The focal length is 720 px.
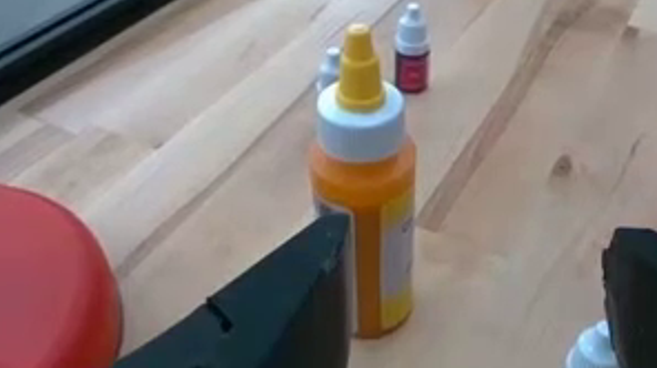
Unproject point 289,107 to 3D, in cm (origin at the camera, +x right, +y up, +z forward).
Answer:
(-2.0, 4.1, 39.1)

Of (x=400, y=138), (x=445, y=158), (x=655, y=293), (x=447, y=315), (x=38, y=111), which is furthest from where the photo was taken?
(x=38, y=111)

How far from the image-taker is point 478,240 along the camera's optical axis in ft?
1.017

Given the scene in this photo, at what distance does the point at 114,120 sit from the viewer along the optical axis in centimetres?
39.0

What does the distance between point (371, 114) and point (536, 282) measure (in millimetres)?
119

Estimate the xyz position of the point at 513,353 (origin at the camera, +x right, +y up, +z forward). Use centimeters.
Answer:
(7.0, -6.3, 26.7)

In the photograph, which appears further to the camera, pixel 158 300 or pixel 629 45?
pixel 629 45

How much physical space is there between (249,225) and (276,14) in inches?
7.43

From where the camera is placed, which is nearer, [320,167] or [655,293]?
[655,293]

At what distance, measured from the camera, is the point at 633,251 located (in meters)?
0.088

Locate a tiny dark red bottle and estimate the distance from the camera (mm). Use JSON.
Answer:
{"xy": [413, 52], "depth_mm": 380}

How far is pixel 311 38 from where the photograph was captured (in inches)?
17.44

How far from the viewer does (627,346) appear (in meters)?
0.092

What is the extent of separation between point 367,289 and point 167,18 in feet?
0.905

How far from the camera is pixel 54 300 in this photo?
0.871 feet

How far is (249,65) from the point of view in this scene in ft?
1.385

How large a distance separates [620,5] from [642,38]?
0.146 ft

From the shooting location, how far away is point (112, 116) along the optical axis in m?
0.394
